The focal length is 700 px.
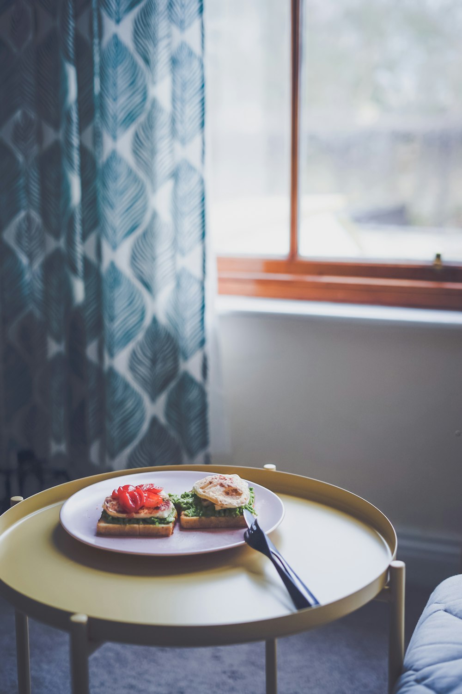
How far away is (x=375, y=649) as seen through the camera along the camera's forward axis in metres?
1.70

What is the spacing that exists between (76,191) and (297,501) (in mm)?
1189

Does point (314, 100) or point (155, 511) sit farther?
point (314, 100)

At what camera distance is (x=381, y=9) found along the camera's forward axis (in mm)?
1931

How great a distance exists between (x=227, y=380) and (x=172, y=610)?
1253 millimetres

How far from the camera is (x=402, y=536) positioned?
2.02 meters

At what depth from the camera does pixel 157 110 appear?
1.92 meters

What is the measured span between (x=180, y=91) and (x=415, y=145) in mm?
674

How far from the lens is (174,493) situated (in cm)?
125

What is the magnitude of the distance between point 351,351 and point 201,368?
1.43 feet

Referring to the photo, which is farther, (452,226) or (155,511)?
(452,226)

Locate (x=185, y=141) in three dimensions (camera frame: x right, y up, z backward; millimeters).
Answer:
(-125, 567, -1934)

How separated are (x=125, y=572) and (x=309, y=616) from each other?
282 millimetres

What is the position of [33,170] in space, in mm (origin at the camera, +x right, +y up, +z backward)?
(-591, 528, -2092)

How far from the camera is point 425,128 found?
196 centimetres

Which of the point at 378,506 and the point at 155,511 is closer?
the point at 155,511

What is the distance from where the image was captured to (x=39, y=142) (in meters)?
2.05

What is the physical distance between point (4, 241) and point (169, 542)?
1.38m

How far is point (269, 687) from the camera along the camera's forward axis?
1321 millimetres

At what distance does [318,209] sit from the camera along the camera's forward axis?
2117 mm

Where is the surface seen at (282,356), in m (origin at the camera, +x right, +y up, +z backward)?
(0.15, -0.03, -2.08)
